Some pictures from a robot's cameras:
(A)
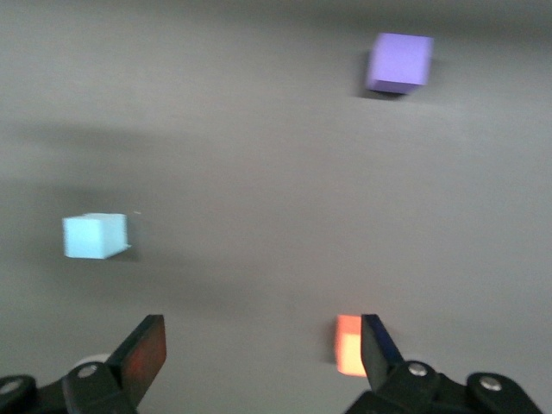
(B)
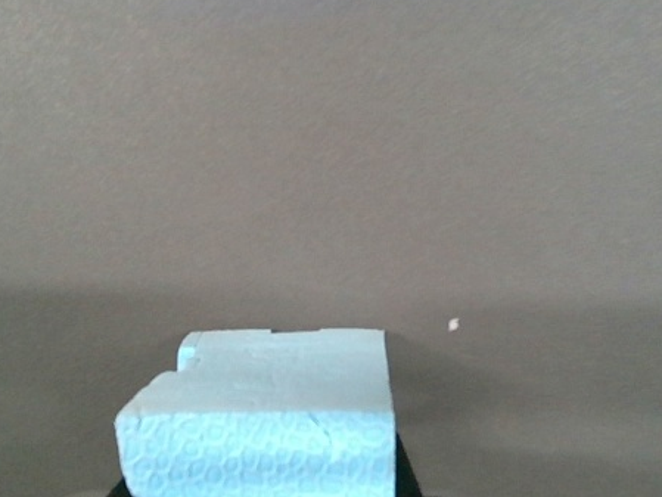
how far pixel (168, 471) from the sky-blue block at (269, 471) Close to 2.2 centimetres.
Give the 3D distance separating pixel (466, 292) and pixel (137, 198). 10.6 centimetres or so.
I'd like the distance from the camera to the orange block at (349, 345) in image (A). About 49.3 centimetres.
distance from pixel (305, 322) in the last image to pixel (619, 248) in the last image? 9.7 centimetres
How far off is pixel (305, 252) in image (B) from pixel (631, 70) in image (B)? About 10.7 centimetres.
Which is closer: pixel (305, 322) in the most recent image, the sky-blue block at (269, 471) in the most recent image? It's the sky-blue block at (269, 471) in the most recent image.
